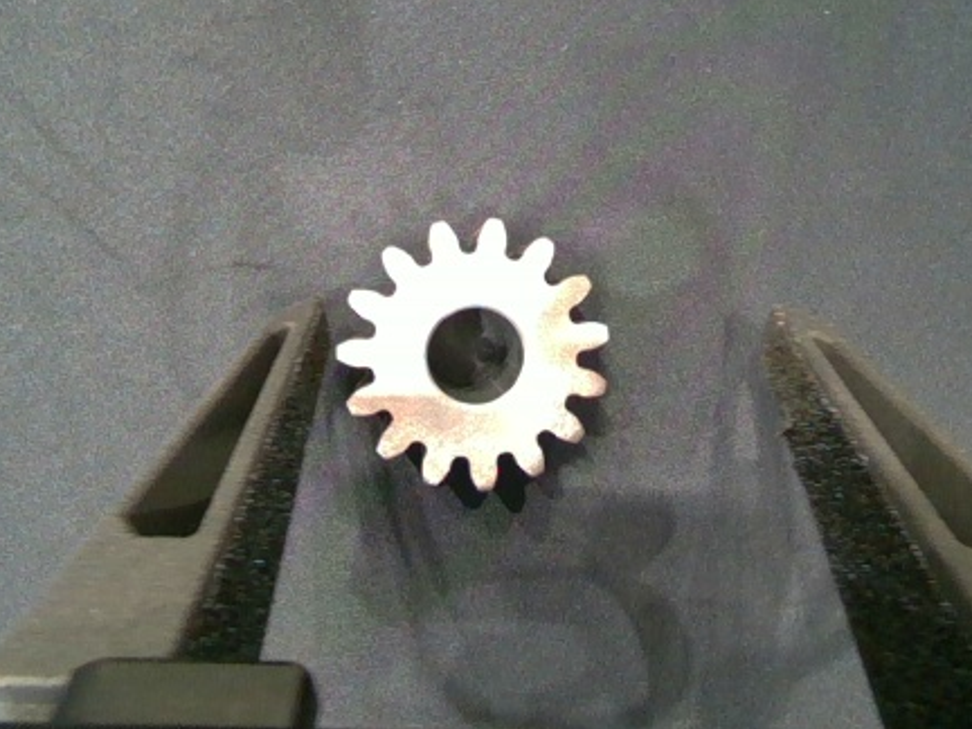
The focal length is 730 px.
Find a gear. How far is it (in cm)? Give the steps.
Pixel: (475, 415)
Endpoints: (338, 354), (577, 354)
Span in the image = 577 - 338 = 239 px
True span ≈ 3.6 cm
Distance = focal length × true span / span in the image = 730 × 3.6 / 239 = 11.0 cm
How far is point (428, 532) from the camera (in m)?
0.140
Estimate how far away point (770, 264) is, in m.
0.144
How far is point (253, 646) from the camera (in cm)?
8.3
